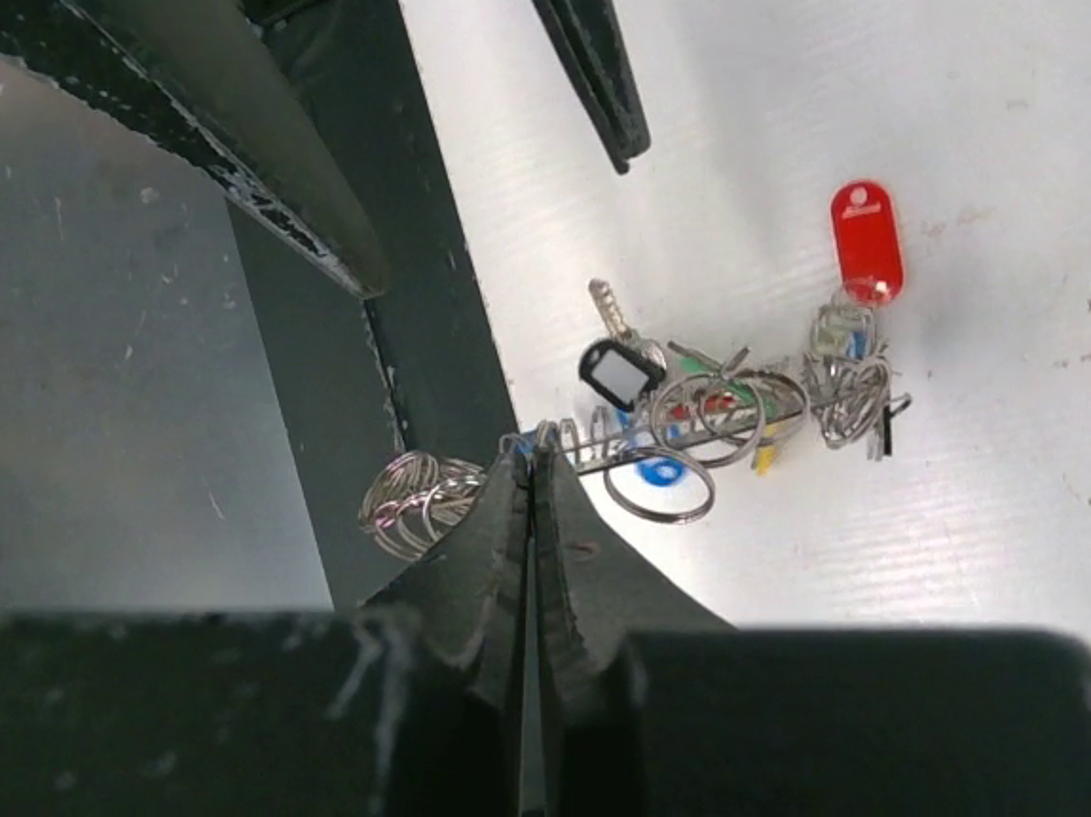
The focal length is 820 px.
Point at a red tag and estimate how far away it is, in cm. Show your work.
Position in the image: (860, 209)
Edge pixels: (856, 180), (877, 304)
Size in the image = √((877 − 856)² + (304 − 180)²) = 126 px
Actual size ≈ 4.9 cm
Depth = focal length × actual size ÷ size in the image = 820 × 4.9 ÷ 126 = 31.9 cm
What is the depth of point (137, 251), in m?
0.45
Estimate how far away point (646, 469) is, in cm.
35.0
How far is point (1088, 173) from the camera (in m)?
0.29
